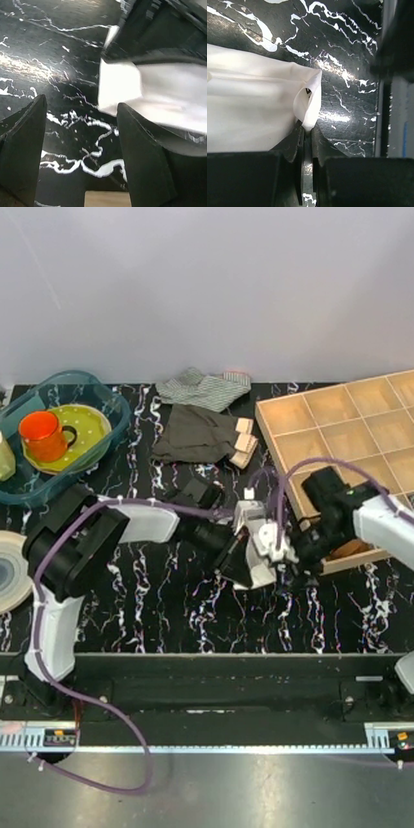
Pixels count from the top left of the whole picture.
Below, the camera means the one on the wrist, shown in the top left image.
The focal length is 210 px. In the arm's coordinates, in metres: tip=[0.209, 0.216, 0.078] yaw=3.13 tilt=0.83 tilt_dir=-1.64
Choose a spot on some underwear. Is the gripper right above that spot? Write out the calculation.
Underwear: pixel (160, 96)
Spot straight below the gripper: (75, 95)
Offset right in the image ≈ 0.088 m
Offset up in the image ≈ -0.001 m
Image right, in the arm's axes = (cos(yaw), sin(yaw)) = (cos(3.13), sin(3.13)) = (-1.000, 0.012)
Image up, in the arm's axes = (-sin(yaw), cos(yaw)) = (-0.012, -1.000)
Move = offset right * image right + offset up * image up = 0.088 * (-1.000, 0.012) + (-0.001) * (-0.012, -1.000) = (-0.088, 0.002) m
Goal = tip + move = (0.209, 0.216) + (-0.088, 0.002) = (0.121, 0.218) m
Length of the move = sqrt((-0.088)^2 + 0.002^2) = 0.088 m
Lined up (within 0.02 m)? 0.088 >= 0.02, so no
